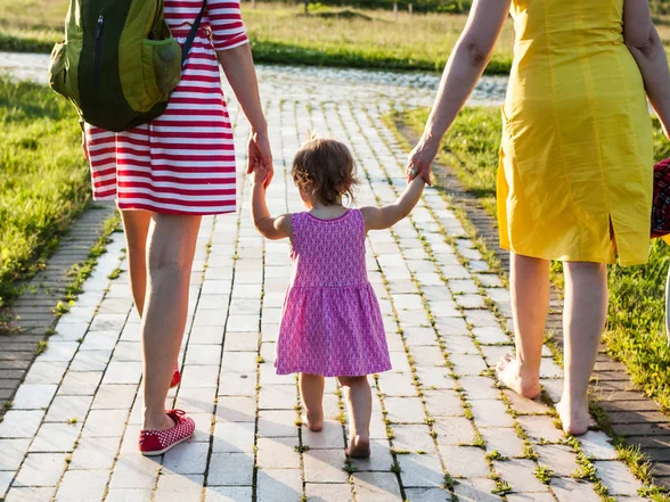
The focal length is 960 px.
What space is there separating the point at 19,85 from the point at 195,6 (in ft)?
36.2

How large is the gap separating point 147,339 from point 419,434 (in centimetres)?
107

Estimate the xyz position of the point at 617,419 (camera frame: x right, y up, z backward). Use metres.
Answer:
(1.09, -0.65, -3.74)

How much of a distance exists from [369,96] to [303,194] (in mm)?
10520

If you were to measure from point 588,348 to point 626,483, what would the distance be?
0.53m

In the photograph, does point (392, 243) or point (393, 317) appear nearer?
point (393, 317)

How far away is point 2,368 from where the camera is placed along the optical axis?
4184 mm

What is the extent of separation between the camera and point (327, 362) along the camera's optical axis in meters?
3.33

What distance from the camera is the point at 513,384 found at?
397 centimetres

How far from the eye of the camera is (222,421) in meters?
3.67

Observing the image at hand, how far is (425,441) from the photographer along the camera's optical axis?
3.53 metres

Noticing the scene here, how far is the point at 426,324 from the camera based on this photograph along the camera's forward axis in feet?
15.7

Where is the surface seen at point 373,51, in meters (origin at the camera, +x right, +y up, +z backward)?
(0.78, 4.08, -19.67)

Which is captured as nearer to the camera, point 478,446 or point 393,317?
point 478,446

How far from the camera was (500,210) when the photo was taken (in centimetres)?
385

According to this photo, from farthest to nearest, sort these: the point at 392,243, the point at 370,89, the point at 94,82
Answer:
the point at 370,89 > the point at 392,243 > the point at 94,82

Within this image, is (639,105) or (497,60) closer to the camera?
(639,105)

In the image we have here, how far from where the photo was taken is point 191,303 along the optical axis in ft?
16.6

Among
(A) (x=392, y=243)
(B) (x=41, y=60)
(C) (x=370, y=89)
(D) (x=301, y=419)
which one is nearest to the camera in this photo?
(D) (x=301, y=419)

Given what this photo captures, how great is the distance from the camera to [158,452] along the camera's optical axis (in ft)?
11.0

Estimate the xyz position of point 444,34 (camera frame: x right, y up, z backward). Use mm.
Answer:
(3065, 6035, -26820)

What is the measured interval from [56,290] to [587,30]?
3205mm

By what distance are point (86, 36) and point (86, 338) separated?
1873 mm
